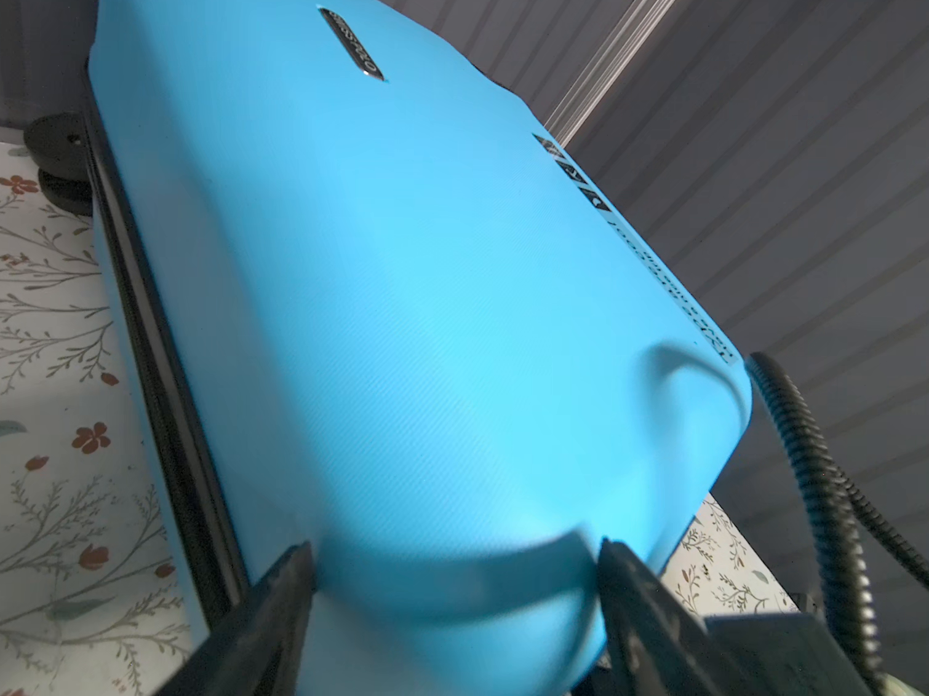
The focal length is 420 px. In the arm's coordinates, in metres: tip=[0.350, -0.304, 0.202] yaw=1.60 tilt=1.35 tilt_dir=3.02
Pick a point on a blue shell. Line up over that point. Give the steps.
Blue shell: at (406, 283)
Where the gripper would land: (450, 571)
Offset right in the picture ≈ -0.028 m
Offset up in the picture ≈ 0.053 m
Picture right, in the arm's axes = (cos(yaw), sin(yaw)) = (cos(1.60), sin(1.60)) = (-0.029, 1.000)
Picture up, in the arm's axes = (-sin(yaw), cos(yaw)) = (-1.000, -0.029)
Move = offset right · picture right + offset up · picture up = -0.028 · (-0.029, 1.000) + 0.053 · (-1.000, -0.029) = (-0.052, -0.030) m
Goal = tip + move = (0.350, -0.304) + (-0.052, -0.030) = (0.298, -0.334) m
Length of the move = √((-0.052)² + (-0.030)²) = 0.060 m
Lined up before moving (within 0.02 m)? 0.060 ≥ 0.02, so no
